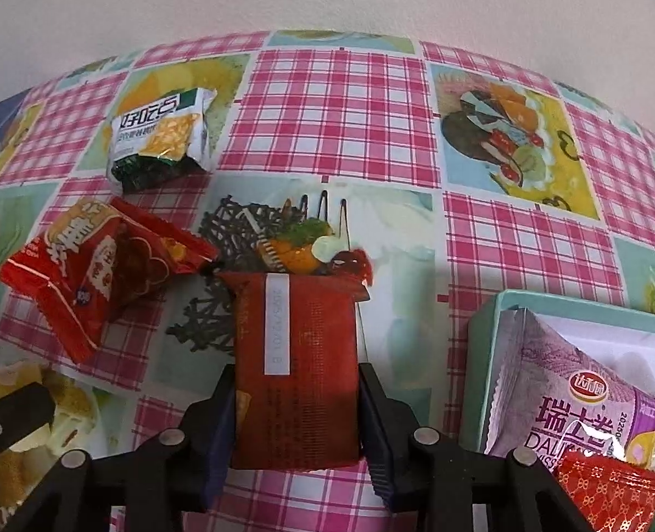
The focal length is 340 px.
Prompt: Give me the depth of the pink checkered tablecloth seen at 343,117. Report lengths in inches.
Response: ~7.5in.

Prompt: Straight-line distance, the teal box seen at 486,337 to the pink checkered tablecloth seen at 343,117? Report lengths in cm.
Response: ~14.8cm.

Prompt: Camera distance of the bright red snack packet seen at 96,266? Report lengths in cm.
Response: ~9.6cm.

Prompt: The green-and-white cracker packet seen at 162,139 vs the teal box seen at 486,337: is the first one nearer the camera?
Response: No.

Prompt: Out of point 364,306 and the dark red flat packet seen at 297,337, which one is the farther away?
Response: Point 364,306.

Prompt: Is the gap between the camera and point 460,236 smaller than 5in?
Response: No.

